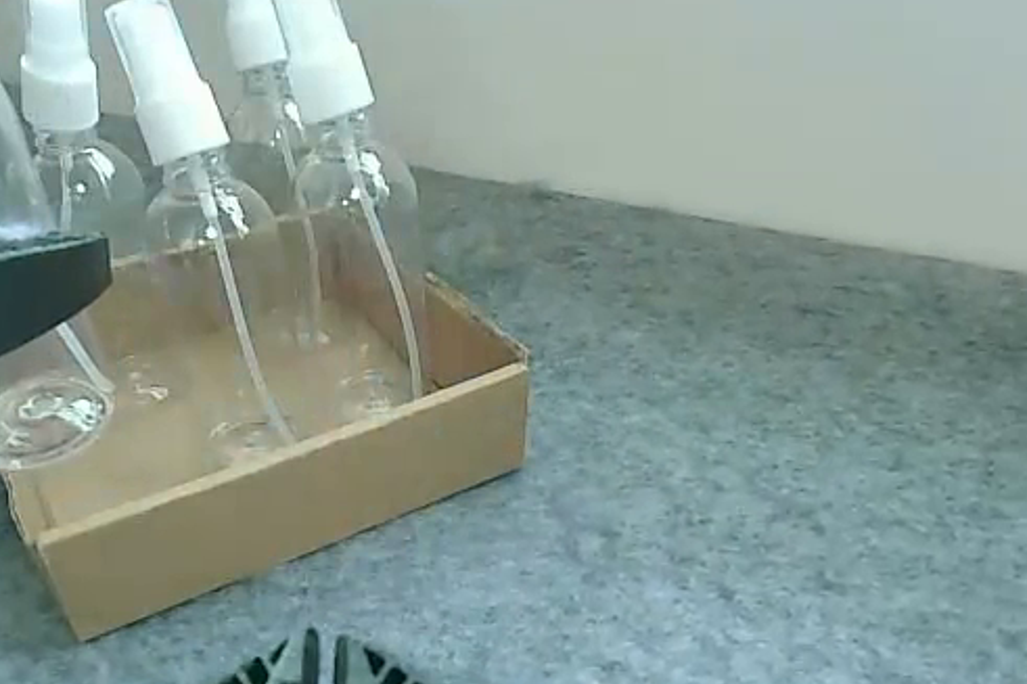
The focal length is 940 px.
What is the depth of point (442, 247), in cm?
44.1
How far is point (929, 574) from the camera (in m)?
0.27
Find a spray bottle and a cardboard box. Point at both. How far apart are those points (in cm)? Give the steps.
Spray bottle: pixel (356, 189), depth: about 28.4 cm
Cardboard box: pixel (132, 526), depth: about 25.2 cm
Gap in the image plane: about 11.6 cm
Depth gap = 28.4 - 25.2 = 3.2 cm
Straight-line distance = sqrt(gap in the image plane^2 + depth gap^2) = sqrt(11.6^2 + 3.2^2) = 12.0 cm
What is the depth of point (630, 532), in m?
0.29
